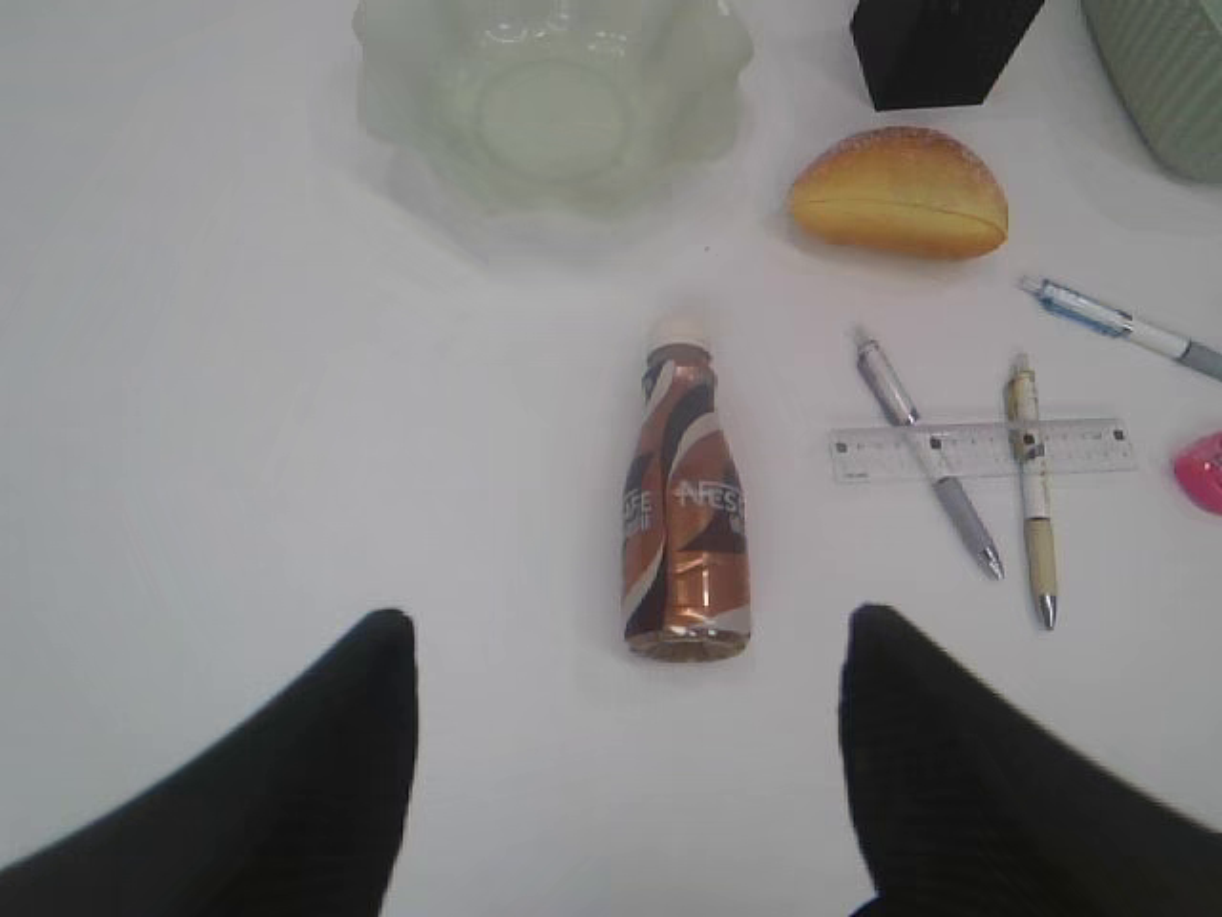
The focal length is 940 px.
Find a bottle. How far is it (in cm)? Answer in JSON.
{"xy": [686, 505], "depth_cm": 41.3}
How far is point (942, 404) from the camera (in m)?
0.505
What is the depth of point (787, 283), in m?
0.528
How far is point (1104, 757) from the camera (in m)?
0.441
